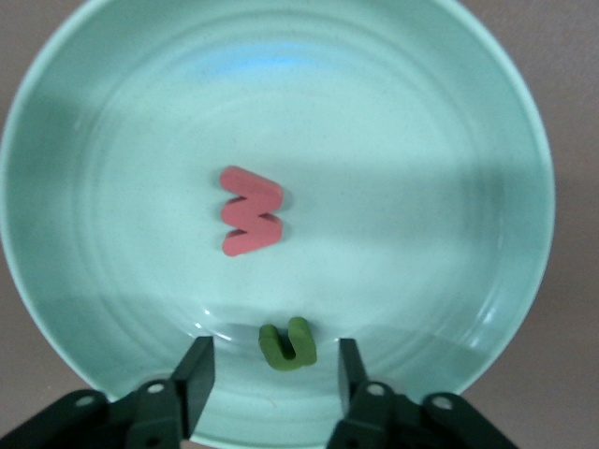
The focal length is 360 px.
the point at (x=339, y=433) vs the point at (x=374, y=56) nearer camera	The point at (x=339, y=433).
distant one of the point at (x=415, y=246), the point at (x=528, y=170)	The point at (x=415, y=246).
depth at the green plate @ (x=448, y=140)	13.4 cm.
